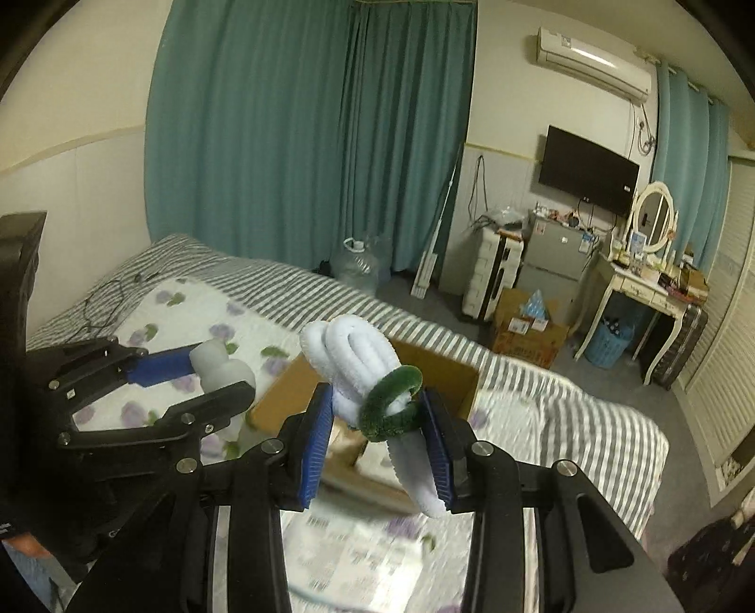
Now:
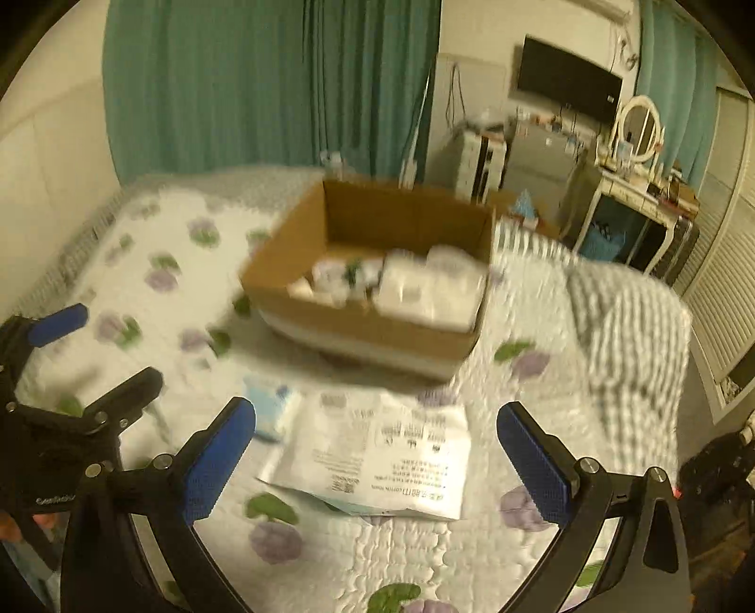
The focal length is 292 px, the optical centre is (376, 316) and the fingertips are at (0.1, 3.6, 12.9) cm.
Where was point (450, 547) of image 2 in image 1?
out of view
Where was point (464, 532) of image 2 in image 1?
out of view
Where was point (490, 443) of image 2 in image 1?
[438, 570]
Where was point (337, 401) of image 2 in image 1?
[321, 522]
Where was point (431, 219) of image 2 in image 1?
[424, 370]
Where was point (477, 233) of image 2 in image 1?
[463, 391]
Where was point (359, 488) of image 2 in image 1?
[328, 590]
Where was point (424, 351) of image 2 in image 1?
[396, 498]
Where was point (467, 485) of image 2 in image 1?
[411, 599]
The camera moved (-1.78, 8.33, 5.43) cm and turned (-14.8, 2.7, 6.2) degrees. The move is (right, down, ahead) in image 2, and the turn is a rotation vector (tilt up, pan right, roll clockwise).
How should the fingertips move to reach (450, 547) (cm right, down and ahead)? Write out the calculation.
In image 1: out of view, so can't triangulate
Estimated depth ≈ 15.7 cm
Right of the camera ≈ 5.3 cm
Down from the camera ≈ 16.8 cm
Offset = (right, down, depth) − fingertips = (5.3, 16.8, 15.7) − (0.1, 3.6, 12.9) = (5.2, 13.2, 2.8) cm
Would closing now pinch that exact spot? no
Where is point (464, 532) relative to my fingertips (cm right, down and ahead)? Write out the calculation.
In image 1: out of view, so can't triangulate
Estimated depth ≈ 16.2 cm
Right of the camera ≈ 6.4 cm
Down from the camera ≈ 15.8 cm
Offset = (right, down, depth) − fingertips = (6.4, 15.8, 16.2) − (0.1, 3.6, 12.9) = (6.3, 12.2, 3.3) cm
Would closing now pinch that exact spot? no
